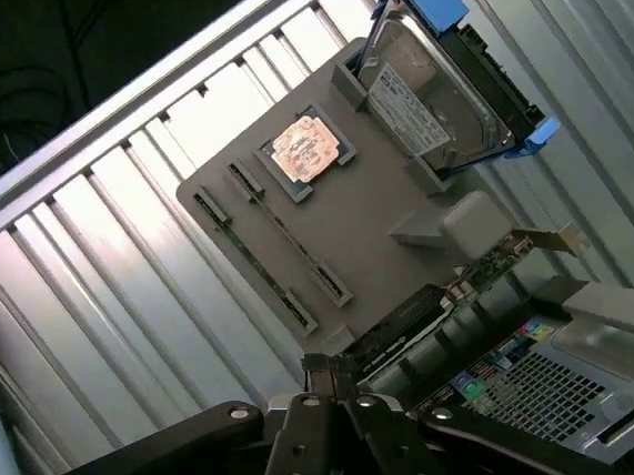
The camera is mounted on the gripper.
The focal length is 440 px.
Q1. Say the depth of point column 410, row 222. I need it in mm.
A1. Roughly 353 mm.

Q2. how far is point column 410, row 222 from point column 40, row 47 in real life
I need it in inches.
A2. Roughly 48.1 in.

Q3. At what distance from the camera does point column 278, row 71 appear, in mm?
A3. Roughly 368 mm.

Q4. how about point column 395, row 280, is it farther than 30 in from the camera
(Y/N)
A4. N.

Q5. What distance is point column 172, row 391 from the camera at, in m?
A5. Roughly 0.367 m.

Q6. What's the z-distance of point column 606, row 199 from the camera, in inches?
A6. Roughly 15.3 in.

